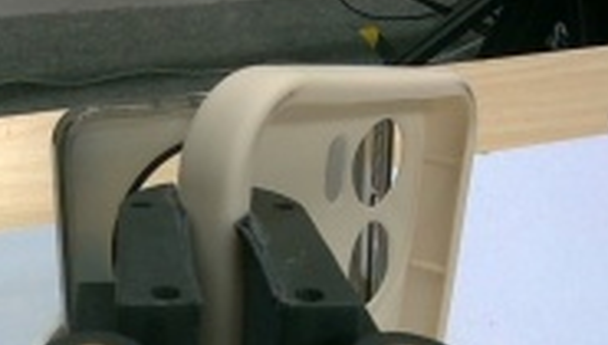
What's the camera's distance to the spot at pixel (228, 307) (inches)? 3.9 inches
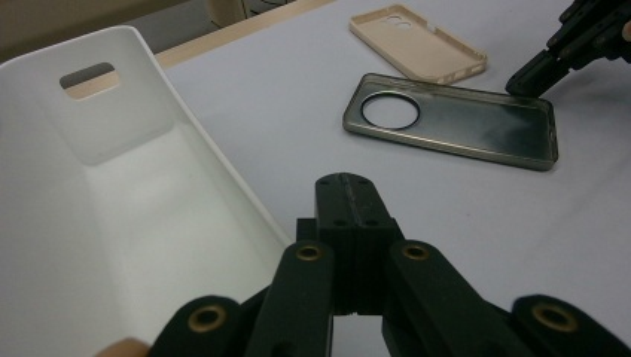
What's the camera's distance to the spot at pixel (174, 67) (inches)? 15.4 inches
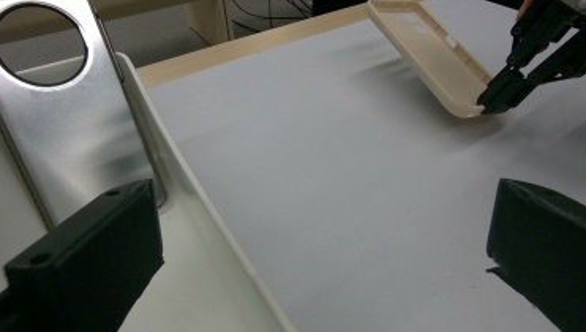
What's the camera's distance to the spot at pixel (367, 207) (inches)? 10.3 inches
